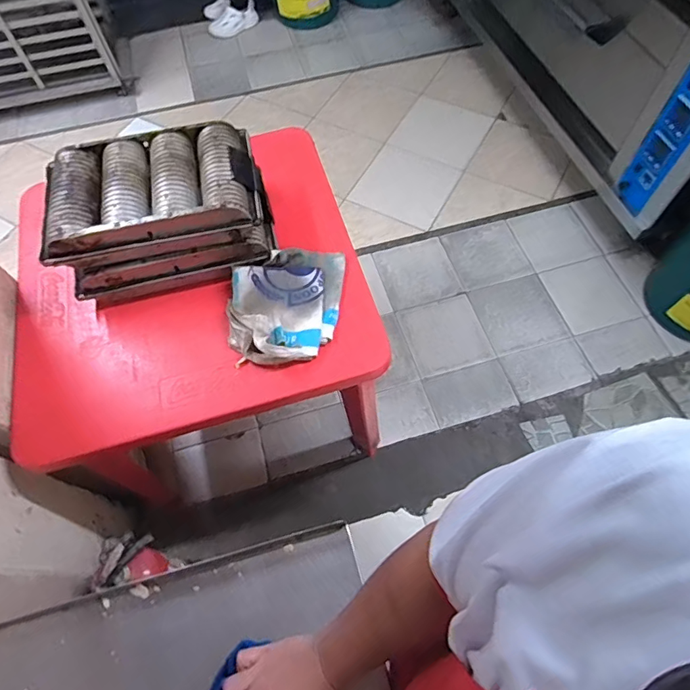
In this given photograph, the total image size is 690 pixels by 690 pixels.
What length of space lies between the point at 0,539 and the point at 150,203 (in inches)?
27.08

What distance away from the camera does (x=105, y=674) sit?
587mm

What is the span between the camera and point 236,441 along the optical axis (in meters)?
1.585

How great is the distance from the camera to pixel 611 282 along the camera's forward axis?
188.8cm

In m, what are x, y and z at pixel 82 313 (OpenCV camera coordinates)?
(-0.574, -0.070, 1.038)

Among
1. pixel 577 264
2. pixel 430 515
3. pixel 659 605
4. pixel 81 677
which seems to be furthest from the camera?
pixel 577 264

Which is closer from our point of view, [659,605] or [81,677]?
[659,605]

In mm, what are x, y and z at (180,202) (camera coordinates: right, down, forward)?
(-320, -276, 922)

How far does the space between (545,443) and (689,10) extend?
1.395m

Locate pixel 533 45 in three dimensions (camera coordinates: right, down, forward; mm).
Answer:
(864, -1372, 2170)

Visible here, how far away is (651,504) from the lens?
0.644 ft

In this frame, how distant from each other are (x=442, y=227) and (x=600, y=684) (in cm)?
201.5

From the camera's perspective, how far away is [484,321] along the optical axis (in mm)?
1827

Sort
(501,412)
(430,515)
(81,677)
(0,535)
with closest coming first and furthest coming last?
(81,677) < (0,535) < (430,515) < (501,412)

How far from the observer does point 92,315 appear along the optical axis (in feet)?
3.407

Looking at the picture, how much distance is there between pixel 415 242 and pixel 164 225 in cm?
128.8

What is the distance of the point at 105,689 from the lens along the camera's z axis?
0.581 meters

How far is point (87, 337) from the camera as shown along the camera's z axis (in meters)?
1.010

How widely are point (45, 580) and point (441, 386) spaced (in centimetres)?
123.6

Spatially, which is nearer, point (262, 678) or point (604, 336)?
point (262, 678)

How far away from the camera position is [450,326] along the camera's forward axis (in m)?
1.826

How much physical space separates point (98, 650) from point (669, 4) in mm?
2168

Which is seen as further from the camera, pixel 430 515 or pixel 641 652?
pixel 430 515
